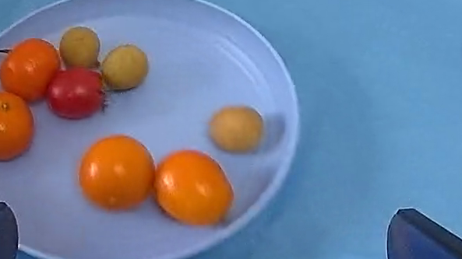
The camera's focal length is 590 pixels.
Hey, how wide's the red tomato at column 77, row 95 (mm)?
Around 33mm.
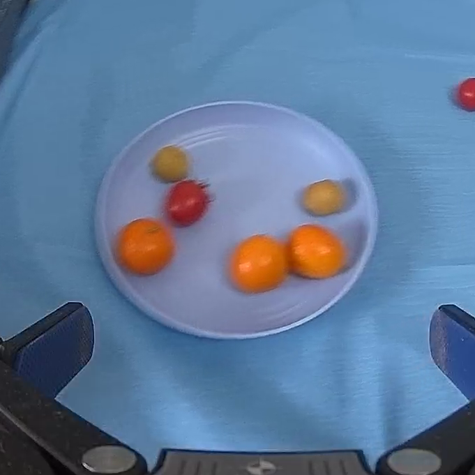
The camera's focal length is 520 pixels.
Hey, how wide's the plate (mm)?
Around 198mm.
